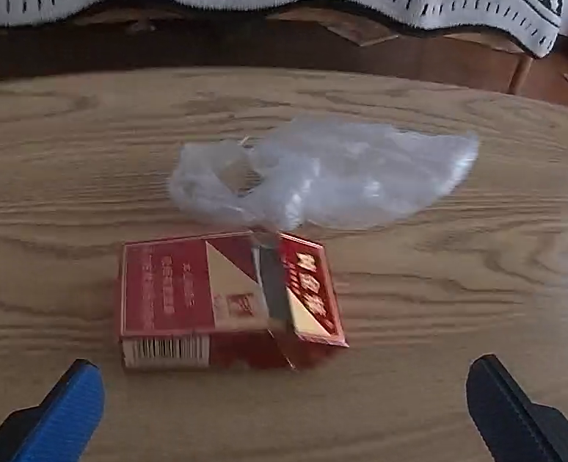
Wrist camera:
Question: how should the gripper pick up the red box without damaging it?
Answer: close gently on its sides, since thin cardboard crushes easily.

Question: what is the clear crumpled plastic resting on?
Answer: it's lying on a wood-grain surface.

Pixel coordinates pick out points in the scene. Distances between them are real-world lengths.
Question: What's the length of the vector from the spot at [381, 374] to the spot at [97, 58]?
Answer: 130.5cm

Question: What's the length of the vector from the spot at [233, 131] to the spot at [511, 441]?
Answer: 26.5cm

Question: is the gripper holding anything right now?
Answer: no, its fingers are apart with nothing between them.

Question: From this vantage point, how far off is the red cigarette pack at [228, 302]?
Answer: 18.2cm

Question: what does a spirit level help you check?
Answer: it shows whether a surface is perfectly horizontal or vertical.

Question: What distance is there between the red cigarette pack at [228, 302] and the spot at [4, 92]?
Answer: 28.7cm

